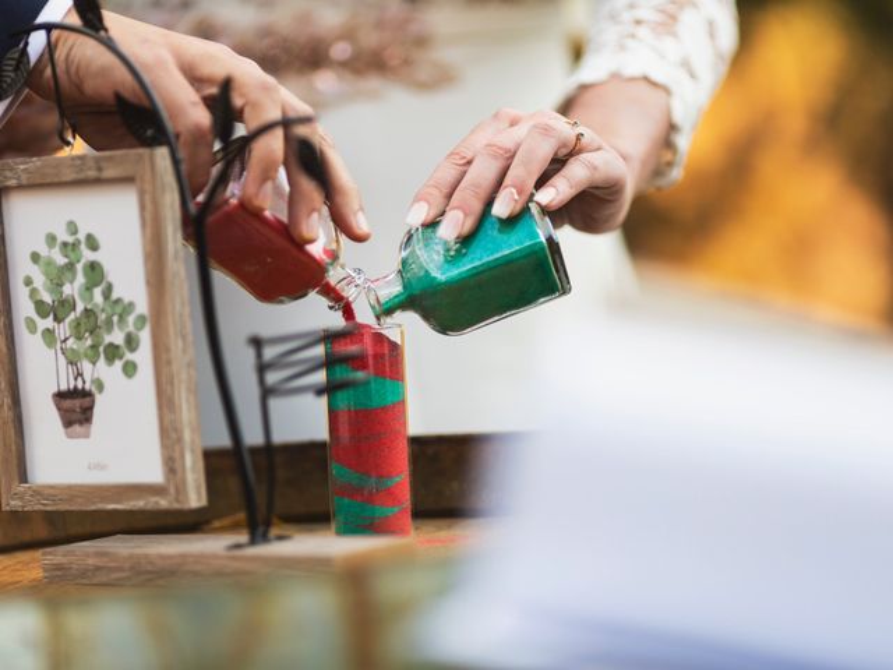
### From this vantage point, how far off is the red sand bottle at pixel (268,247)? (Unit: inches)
The depth is 32.8 in.

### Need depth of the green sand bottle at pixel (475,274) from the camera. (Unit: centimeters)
The camera is 85.1 cm from the green sand bottle at pixel (475,274).

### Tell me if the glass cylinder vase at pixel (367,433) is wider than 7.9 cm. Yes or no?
No

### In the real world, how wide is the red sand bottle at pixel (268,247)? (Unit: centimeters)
I'd estimate 4.7 cm.

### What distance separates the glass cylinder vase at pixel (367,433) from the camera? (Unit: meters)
Somewhere near 0.880 m.

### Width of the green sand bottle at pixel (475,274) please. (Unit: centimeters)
3.9 cm wide.

